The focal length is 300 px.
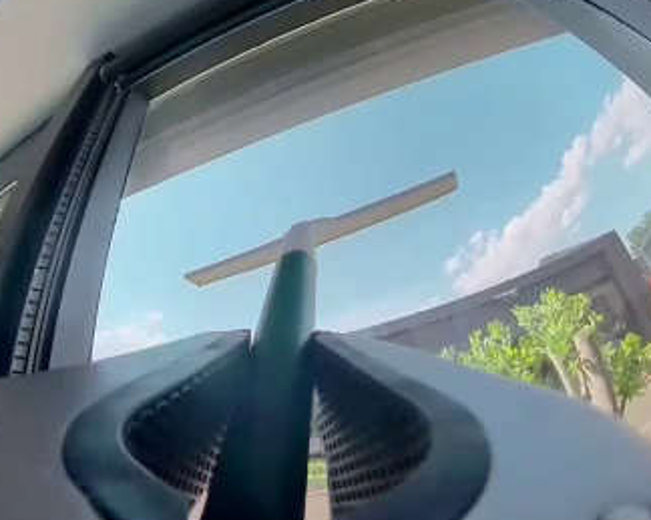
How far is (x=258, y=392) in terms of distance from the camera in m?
0.097

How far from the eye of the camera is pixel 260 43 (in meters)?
0.423

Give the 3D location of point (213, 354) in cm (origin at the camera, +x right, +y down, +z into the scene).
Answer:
(-3.1, 2.8, 8.5)

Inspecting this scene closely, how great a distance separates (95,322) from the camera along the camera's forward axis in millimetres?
284

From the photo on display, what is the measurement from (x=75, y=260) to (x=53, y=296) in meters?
0.048

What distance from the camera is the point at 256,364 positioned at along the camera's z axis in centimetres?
10.4

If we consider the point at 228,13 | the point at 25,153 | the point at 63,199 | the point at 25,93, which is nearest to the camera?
the point at 63,199

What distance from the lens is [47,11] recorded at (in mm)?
301

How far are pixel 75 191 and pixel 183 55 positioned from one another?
0.274m

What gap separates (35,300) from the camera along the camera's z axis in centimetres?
23.0

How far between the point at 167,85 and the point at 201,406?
56.7 centimetres

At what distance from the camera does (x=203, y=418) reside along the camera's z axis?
8.2 centimetres

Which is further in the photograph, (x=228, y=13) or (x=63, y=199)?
(x=228, y=13)

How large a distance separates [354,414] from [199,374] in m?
0.044

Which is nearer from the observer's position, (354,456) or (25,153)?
(354,456)

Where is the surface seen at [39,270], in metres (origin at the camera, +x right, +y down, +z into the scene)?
(-0.291, 0.026, 0.240)

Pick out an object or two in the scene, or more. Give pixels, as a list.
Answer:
- blade (324, 225)

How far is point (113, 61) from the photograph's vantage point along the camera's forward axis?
37.9 centimetres
